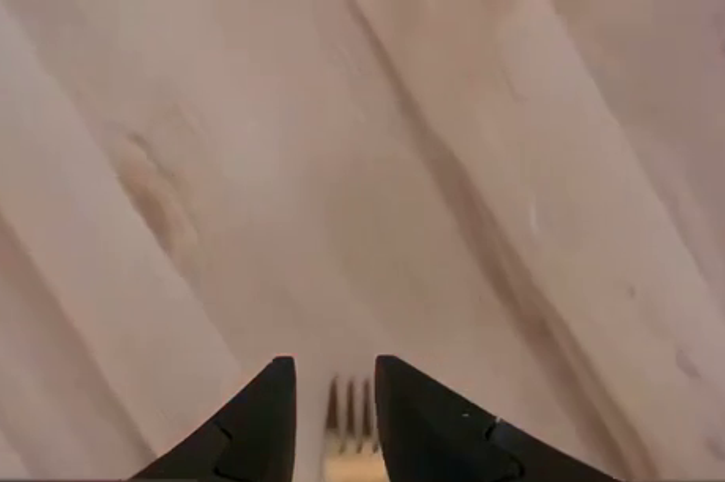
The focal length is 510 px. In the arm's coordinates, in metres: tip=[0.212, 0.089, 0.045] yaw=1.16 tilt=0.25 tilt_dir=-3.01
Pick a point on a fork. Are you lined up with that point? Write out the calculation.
Fork: at (355, 478)
Where the gripper would land: (349, 317)
Offset right in the image ≈ 0.003 m
Offset up in the image ≈ -0.057 m
Image right, in the arm's axes = (cos(yaw), sin(yaw)) = (cos(1.16), sin(1.16)) = (0.399, 0.917)
Image up, in the arm's axes = (-sin(yaw), cos(yaw)) = (-0.917, 0.399)
Move = offset right × image right + offset up × image up = 0.003 × (0.399, 0.917) + (-0.057) × (-0.917, 0.399) = (0.053, -0.020) m
Target = tip + move = (0.212, 0.089) + (0.053, -0.020) = (0.265, 0.069) m
Distance to move = √(0.053² + (-0.020)²) = 0.057 m
Lined up (within 0.02 m)? 0.057 ≥ 0.02, so no
